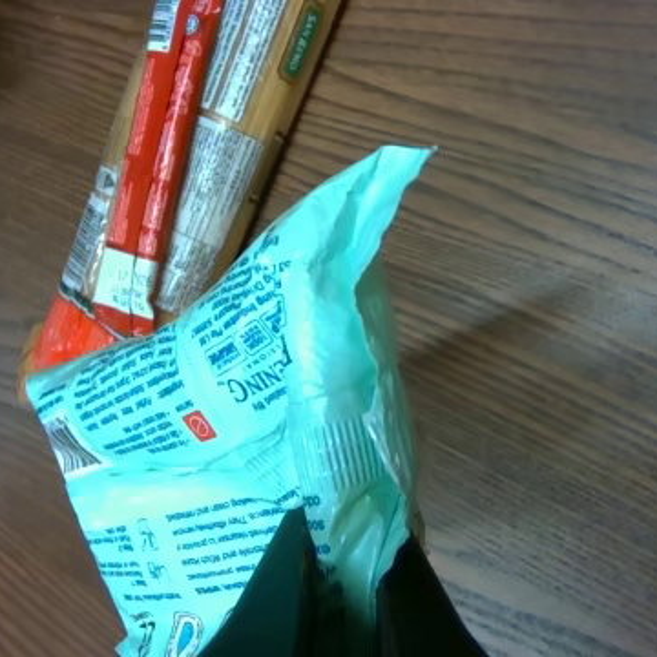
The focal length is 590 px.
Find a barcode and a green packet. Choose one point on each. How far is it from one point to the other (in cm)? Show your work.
Barcode: pixel (75, 457), depth ≈ 11.9 cm
Green packet: pixel (229, 420), depth ≈ 10.2 cm
Gap in the image plane ≈ 3.6 cm
Depth gap = 11.9 − 10.2 = 1.7 cm
Total distance = √(gap in the image plane² + depth gap²) = √(3.6² + 1.7²) = 4.0 cm
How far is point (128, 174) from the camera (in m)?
0.246
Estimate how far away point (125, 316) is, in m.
0.251
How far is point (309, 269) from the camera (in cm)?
8.6
